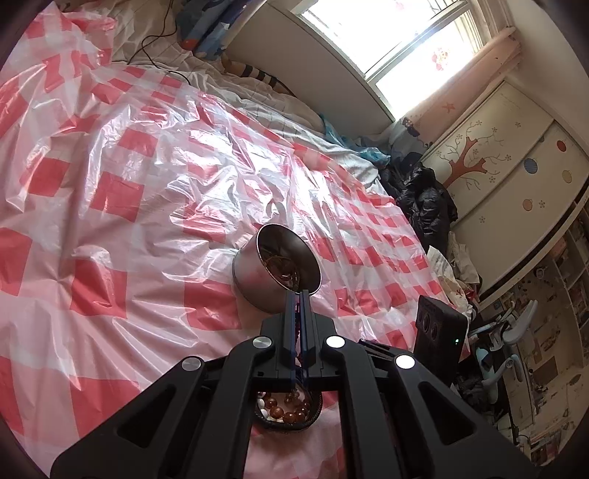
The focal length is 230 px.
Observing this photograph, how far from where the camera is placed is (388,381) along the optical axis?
0.061 metres

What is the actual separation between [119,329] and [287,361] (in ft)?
0.462

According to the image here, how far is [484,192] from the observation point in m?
1.221

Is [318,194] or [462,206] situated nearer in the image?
[318,194]

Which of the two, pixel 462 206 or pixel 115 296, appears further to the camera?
pixel 462 206

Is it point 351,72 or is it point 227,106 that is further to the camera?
point 351,72

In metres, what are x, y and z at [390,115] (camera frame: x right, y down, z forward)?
(0.652, -0.831, 1.254)

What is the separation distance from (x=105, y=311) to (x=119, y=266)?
0.047 metres

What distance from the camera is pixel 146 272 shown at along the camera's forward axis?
0.581ft

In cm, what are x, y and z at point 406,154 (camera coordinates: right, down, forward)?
(76.2, -57.2, 130.4)

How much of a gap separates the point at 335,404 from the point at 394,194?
45.08 inches

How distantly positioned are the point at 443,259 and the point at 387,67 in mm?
1220

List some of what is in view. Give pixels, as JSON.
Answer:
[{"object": "wardrobe", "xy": [496, 158]}, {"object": "window", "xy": [398, 37]}]

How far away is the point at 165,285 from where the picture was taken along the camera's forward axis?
18.3 cm

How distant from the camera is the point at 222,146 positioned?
414 millimetres

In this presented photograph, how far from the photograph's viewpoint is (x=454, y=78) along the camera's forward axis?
3.049 feet

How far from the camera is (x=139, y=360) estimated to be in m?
0.119

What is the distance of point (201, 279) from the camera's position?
8.43 inches
